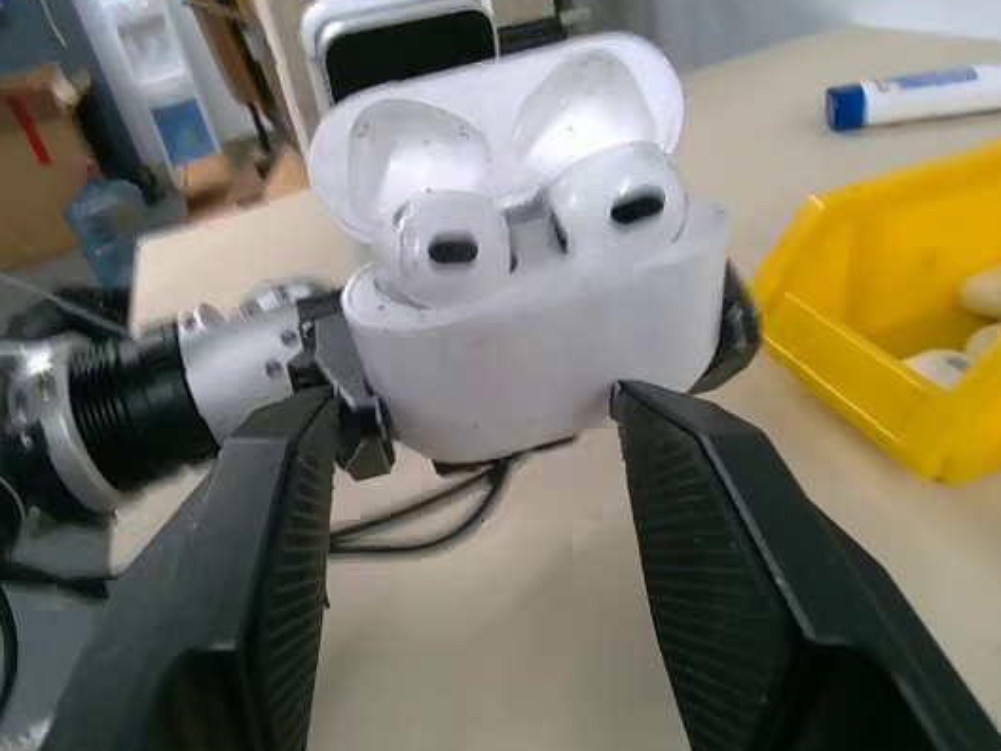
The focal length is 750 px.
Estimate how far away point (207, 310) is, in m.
0.256
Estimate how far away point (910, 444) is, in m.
0.271
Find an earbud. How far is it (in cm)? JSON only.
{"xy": [444, 253], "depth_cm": 9.8}
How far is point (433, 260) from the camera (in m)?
0.099
